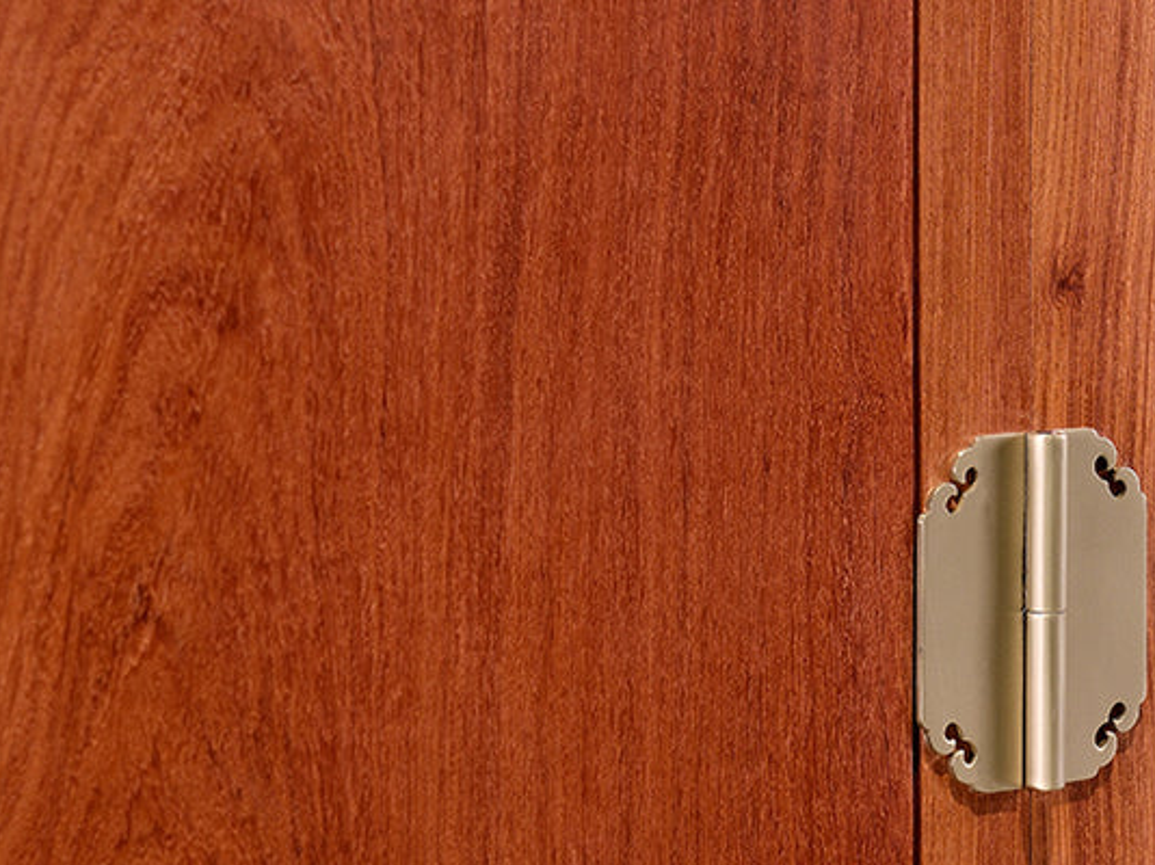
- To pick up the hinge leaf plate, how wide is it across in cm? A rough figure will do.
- 5 cm
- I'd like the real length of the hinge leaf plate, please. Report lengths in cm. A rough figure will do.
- 8 cm
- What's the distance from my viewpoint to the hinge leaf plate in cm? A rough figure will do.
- 112 cm
